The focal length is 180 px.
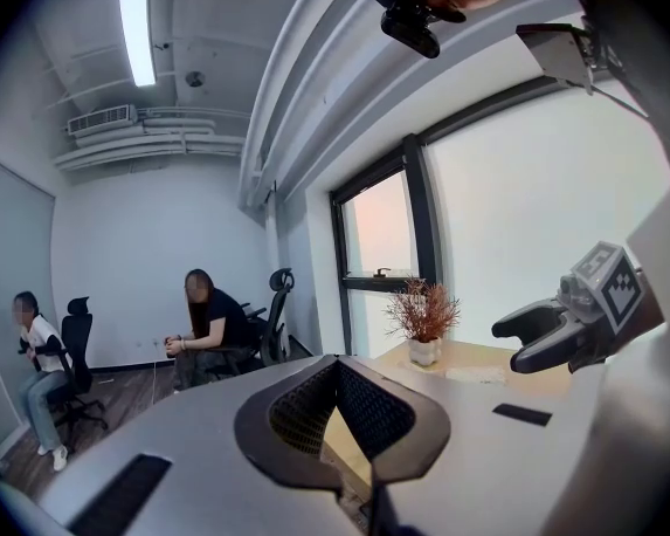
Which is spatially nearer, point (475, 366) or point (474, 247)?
point (475, 366)

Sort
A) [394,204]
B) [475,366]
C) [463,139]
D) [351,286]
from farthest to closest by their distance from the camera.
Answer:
[351,286] > [394,204] > [463,139] > [475,366]

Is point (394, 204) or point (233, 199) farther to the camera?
point (233, 199)

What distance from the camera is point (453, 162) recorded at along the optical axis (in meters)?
0.790

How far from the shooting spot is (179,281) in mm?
1793

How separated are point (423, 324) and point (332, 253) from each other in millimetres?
1284

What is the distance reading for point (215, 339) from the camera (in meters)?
1.018

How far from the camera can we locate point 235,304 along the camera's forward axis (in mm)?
1200

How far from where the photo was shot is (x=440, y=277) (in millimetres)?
904

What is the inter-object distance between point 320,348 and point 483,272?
1.517m

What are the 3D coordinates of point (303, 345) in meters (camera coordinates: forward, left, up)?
(2.194, 0.416, -1.027)

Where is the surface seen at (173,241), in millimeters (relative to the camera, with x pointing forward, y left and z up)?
(1756, 2033, 334)

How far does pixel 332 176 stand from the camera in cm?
134.1

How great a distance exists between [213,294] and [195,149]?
6.376ft

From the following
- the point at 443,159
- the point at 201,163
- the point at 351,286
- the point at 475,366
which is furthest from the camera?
the point at 201,163

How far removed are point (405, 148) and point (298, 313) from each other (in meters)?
2.016

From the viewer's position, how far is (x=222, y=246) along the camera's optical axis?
210.9 centimetres

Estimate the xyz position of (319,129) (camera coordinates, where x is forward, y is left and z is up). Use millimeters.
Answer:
(1047, 106, 971)

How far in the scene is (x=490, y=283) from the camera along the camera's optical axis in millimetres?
731

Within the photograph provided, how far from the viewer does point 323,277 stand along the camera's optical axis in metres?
1.633

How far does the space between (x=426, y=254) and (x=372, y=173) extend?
2.373 feet

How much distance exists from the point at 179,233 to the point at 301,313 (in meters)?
1.870

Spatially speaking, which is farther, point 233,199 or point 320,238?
point 233,199
